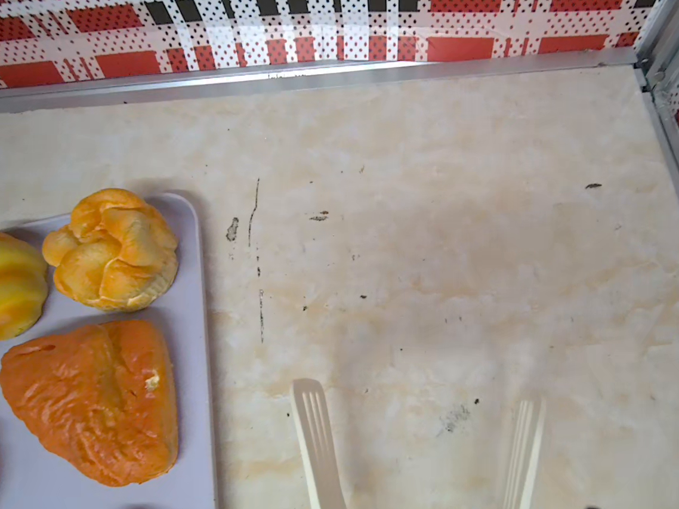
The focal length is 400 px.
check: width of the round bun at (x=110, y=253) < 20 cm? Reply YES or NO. YES
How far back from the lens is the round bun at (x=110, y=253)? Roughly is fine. About 28 cm
